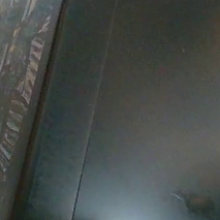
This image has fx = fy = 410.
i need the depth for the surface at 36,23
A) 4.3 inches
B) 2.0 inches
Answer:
A
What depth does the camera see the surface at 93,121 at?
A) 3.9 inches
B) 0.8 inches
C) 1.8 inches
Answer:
A
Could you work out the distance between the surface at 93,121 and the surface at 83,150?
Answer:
0.3 inches.
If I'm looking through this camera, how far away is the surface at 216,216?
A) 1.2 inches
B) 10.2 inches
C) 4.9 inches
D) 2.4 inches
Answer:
C
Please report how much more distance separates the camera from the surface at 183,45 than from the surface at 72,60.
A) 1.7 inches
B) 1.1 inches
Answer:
B
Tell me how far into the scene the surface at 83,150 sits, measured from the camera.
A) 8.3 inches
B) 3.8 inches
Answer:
B
